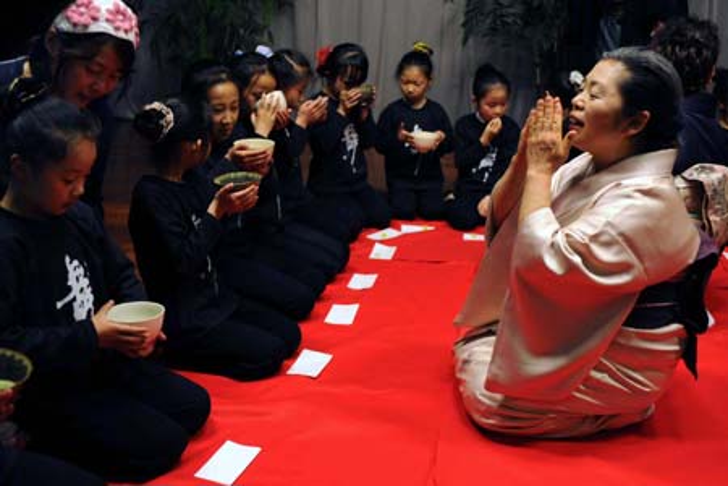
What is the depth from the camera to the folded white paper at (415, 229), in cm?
425.4
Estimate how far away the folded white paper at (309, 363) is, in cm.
264.3
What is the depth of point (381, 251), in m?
3.848
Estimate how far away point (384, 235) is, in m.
4.137
